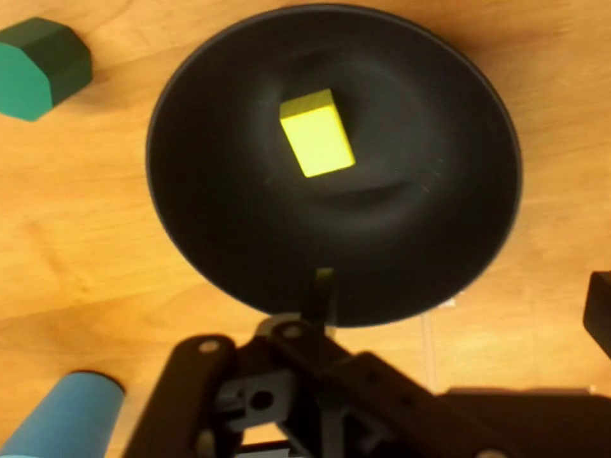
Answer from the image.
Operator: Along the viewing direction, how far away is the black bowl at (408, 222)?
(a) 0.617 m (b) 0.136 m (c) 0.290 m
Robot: c
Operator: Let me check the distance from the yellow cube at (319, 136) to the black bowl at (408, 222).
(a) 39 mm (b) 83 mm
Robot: b
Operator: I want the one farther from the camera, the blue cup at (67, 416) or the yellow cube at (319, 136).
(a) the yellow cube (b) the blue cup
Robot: b
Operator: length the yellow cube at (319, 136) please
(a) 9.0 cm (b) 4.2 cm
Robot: b
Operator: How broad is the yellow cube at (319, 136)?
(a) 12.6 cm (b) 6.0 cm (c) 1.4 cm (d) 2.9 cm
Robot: d
